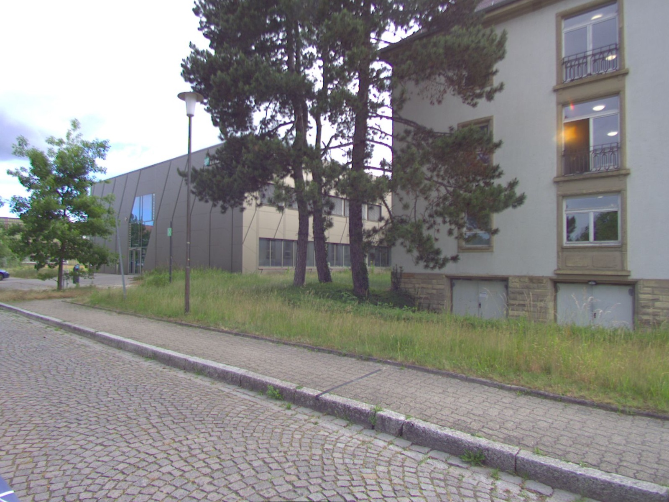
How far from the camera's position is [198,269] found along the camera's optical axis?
27.4 metres

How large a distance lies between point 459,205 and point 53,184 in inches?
620

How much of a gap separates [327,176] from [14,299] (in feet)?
41.2

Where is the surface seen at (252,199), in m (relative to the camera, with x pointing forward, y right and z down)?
(14.57, -2.91, -1.76)

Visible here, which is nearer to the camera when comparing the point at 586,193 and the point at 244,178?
the point at 244,178

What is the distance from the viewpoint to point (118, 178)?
1624 inches

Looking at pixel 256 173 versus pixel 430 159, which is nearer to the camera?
pixel 256 173

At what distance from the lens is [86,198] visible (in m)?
17.7

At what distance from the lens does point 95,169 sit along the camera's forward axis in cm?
1777

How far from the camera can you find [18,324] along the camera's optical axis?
33.5ft

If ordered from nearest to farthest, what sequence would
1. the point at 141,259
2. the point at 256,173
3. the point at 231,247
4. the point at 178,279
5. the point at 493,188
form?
1. the point at 256,173
2. the point at 493,188
3. the point at 178,279
4. the point at 231,247
5. the point at 141,259

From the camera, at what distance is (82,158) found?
17294mm

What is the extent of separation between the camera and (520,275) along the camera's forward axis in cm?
1760

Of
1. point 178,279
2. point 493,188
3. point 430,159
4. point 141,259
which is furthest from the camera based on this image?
point 141,259

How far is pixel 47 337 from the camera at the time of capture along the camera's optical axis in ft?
28.2

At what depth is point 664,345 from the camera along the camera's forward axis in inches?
277

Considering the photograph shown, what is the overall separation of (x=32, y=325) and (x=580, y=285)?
60.1 feet

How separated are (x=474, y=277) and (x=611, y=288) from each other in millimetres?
4780

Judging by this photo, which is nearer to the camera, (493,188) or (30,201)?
(493,188)

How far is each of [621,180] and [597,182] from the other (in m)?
0.69

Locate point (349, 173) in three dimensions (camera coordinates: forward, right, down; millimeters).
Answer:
(12182, 432, -2194)

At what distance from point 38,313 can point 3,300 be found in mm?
4292

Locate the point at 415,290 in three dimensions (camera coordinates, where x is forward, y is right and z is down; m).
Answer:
(20.37, 3.85, 1.83)
